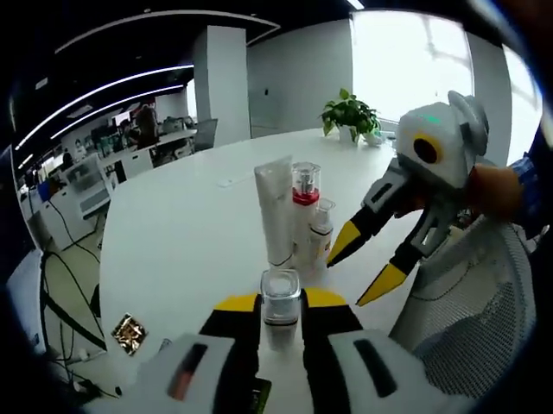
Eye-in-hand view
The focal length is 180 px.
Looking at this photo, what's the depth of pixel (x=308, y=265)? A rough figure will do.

12 inches

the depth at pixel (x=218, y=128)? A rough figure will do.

104 inches

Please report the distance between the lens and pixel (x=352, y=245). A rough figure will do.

6 inches

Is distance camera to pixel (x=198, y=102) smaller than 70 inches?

No

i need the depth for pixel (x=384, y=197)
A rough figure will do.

6 inches

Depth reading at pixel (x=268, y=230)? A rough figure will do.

9 inches

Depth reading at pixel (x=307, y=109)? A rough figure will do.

108 inches

